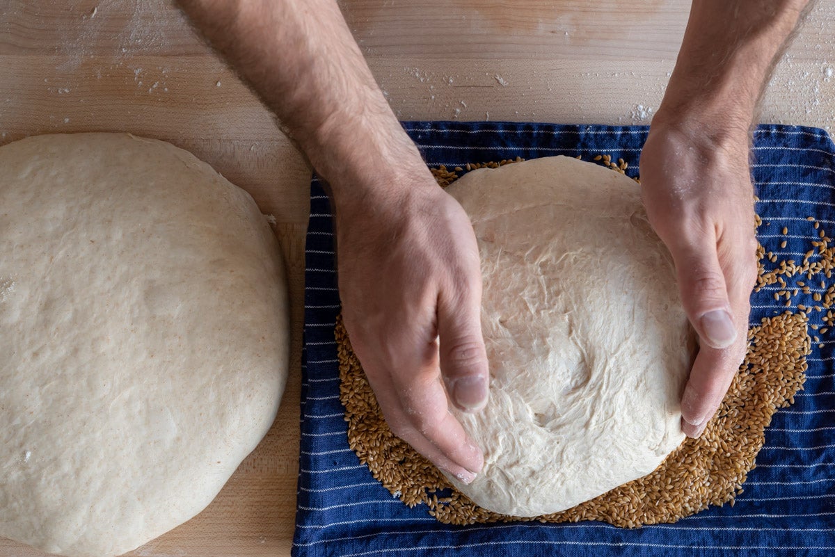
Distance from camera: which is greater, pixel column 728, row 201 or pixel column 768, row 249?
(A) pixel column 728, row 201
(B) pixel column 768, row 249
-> (B) pixel column 768, row 249
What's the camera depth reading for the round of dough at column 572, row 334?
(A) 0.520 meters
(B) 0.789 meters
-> (A) 0.520 meters
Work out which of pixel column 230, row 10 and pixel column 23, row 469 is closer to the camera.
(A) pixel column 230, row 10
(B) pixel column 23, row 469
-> (A) pixel column 230, row 10
